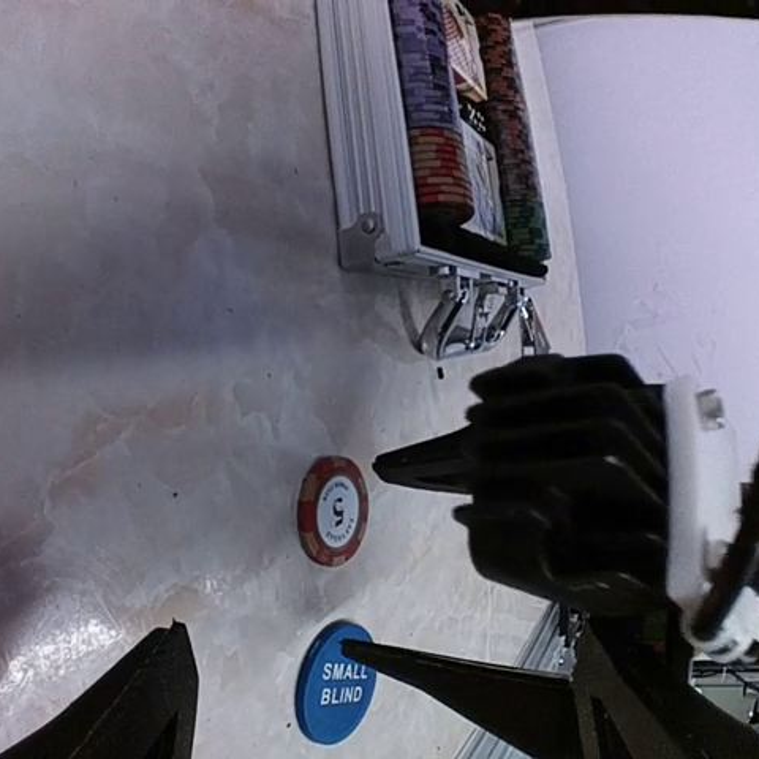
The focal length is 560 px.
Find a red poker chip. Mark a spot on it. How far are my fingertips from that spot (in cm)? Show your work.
Where the fingertips would meet: at (383, 657), depth ≈ 9.4 cm
Red poker chip: at (334, 494), depth ≈ 19.4 cm
Ahead = object depth - fingertip depth = 19.4 - 9.4 = 10.0 cm
Right of the fingertips ≈ -1.6 cm
Down from the fingertips ≈ -1.1 cm
Distance = √(ahead² + right² + down²) = √(10.0² + (-1.6)² + (-1.1)²) = 10.2 cm
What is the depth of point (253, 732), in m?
0.150
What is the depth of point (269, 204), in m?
0.175
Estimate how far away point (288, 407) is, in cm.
17.9
